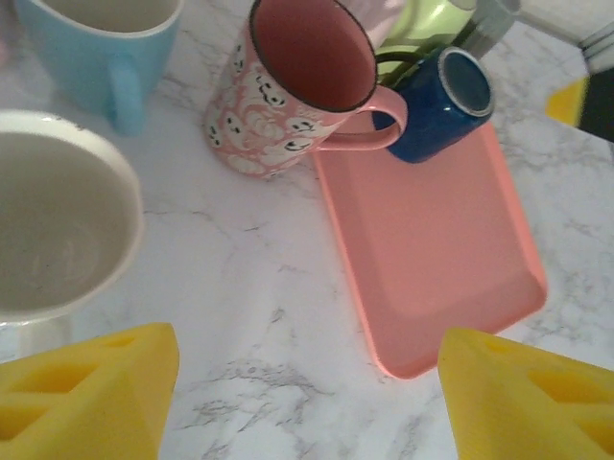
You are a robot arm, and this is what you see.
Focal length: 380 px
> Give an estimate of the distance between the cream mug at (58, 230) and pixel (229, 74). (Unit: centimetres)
14.7
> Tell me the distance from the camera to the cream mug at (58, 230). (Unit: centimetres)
23.6
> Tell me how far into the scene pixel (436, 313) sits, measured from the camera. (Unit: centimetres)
36.5
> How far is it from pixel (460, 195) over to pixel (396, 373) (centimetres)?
21.5
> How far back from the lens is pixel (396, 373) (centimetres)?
32.5
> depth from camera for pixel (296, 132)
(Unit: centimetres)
23.6
